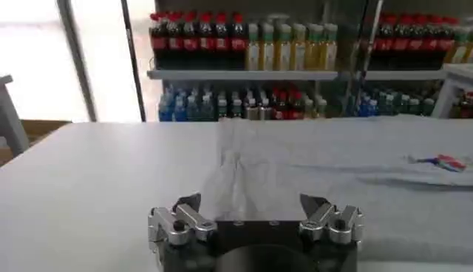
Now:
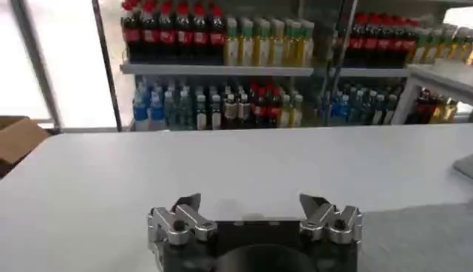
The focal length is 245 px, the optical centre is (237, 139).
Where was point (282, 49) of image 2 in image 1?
[304, 53]
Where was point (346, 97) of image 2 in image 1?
[375, 102]
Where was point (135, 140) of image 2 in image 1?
[140, 129]
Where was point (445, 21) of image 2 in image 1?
out of view
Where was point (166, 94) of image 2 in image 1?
[189, 98]
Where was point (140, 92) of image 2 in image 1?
[166, 97]
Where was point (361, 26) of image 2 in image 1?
[390, 27]
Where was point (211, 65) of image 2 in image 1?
[232, 70]
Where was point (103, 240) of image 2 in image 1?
[90, 209]
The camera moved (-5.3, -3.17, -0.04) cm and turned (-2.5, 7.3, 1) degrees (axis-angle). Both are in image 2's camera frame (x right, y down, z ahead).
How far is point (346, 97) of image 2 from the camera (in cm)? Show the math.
Match in image 1: (375, 102)
Lens distortion: small
Without the rotation = (375, 102) rotated by (2.5, -7.3, -1) degrees = (337, 92)
Disparity in x = 337 − 346 = -9 px, too small to triangulate
Depth ≈ 129.9 cm
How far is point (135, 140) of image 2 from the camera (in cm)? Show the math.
Match in image 1: (140, 129)
Lens distortion: small
Without the rotation = (140, 129) rotated by (2.5, -7.3, -1) degrees = (101, 119)
Disparity in x = 101 − 135 = -34 px
Pixels from centre = 101 − 237 = -136 px
Depth = (focal length × move right − pixels from centre × move ahead) ÷ disparity = (245 × (-5.3) − (-136) × (-0.04)) ÷ (-34) = (-1298.5 − 5.44) ÷ (-34) = -1303.94 ÷ (-34) = 38.4 cm
